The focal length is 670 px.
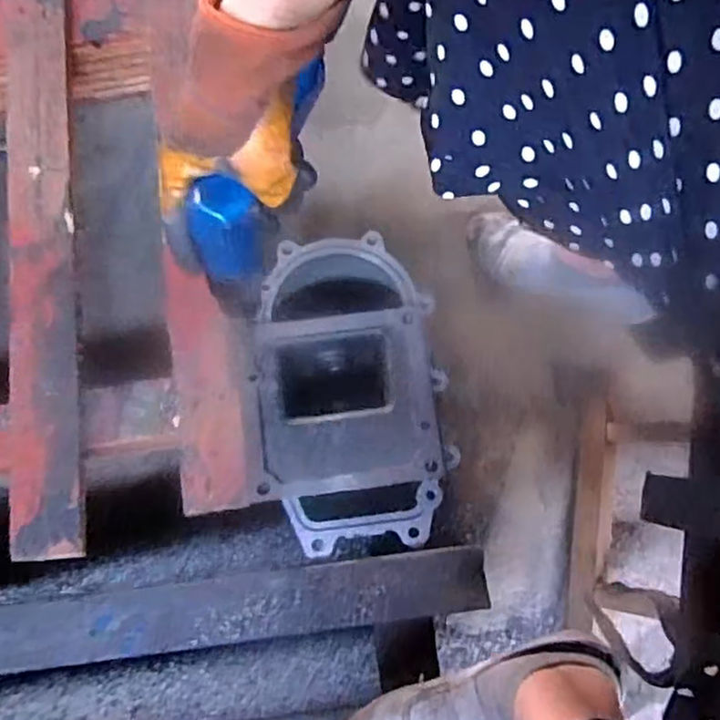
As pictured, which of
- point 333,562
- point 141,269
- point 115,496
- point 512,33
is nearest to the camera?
point 512,33

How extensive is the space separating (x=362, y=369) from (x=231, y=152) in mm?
328

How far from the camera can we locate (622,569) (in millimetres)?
665

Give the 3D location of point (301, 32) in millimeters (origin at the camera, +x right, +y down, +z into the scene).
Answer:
(-28, -156, 319)

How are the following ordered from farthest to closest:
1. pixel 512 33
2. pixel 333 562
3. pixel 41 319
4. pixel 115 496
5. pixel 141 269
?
pixel 141 269 > pixel 115 496 > pixel 41 319 > pixel 333 562 > pixel 512 33

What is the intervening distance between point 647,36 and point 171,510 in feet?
1.89

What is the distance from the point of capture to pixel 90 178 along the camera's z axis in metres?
0.77

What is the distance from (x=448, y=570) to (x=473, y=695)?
0.323 feet

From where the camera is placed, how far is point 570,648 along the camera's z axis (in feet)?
1.59

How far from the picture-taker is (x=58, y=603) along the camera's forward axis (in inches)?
21.40

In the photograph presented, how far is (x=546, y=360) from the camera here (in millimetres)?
686

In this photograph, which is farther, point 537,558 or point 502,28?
point 537,558

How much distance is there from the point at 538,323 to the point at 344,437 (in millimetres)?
250

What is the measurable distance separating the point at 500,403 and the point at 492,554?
15.1 cm

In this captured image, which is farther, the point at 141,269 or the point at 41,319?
the point at 141,269

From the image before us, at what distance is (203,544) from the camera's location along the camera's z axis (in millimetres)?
665

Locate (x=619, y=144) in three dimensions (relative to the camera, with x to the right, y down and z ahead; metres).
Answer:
(0.136, -0.113, 0.351)

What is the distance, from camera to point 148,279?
775 millimetres

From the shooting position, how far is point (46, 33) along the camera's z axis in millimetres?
663

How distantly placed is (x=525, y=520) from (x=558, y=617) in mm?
95

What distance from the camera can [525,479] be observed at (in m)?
0.68

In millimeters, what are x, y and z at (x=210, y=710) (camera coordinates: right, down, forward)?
(-142, 332, 636)

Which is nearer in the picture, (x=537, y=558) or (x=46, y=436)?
(x=46, y=436)
